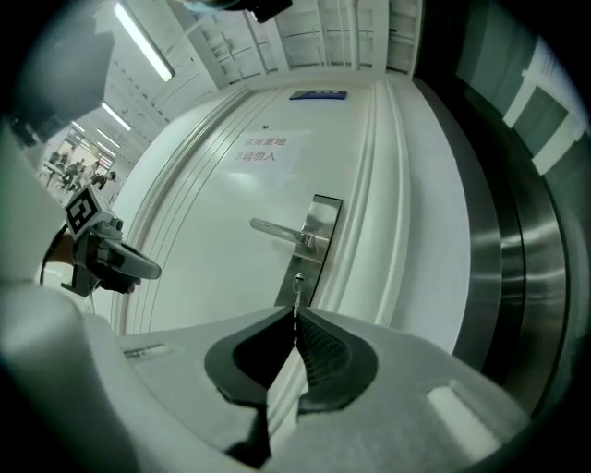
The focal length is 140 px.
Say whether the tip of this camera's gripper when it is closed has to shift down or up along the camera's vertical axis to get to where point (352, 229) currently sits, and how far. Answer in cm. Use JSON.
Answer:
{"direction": "up", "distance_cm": 6.3}

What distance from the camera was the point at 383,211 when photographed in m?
0.236

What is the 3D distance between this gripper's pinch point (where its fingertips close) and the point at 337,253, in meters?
0.164

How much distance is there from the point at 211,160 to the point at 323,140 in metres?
0.464

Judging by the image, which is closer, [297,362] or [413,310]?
[413,310]

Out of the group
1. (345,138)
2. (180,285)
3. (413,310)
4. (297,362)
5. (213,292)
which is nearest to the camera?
(413,310)

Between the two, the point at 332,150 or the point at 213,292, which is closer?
the point at 213,292

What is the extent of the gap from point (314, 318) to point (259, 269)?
0.775 feet

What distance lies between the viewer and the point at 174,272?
35.7 cm

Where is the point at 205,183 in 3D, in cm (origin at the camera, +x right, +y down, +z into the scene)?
(-34.4, -19.4, 45.0)

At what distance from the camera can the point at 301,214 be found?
323 mm

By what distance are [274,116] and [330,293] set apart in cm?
70.8

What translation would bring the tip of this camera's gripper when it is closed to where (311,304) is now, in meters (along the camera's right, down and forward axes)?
(0.034, 0.077, 0.138)

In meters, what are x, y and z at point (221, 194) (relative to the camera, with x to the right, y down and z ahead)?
(-0.244, -0.131, 0.407)

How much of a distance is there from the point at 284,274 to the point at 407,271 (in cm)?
23.1

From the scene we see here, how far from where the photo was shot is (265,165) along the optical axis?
0.403 metres

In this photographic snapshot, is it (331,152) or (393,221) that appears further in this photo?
(331,152)

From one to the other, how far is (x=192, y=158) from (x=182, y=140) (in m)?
0.189

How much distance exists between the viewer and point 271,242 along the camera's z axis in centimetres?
31.7

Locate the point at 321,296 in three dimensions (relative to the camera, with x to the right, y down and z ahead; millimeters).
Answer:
(46, 112, 241)

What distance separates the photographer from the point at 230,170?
0.437 metres

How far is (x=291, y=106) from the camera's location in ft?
1.702

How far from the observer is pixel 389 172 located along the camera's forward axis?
10.17 inches

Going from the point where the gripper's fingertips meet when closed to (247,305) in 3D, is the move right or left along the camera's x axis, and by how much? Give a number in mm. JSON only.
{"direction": "left", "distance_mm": 104}

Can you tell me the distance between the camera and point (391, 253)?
0.670ft

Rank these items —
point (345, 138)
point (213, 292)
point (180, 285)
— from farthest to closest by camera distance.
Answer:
1. point (345, 138)
2. point (180, 285)
3. point (213, 292)

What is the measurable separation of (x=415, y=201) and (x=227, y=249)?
0.442 meters
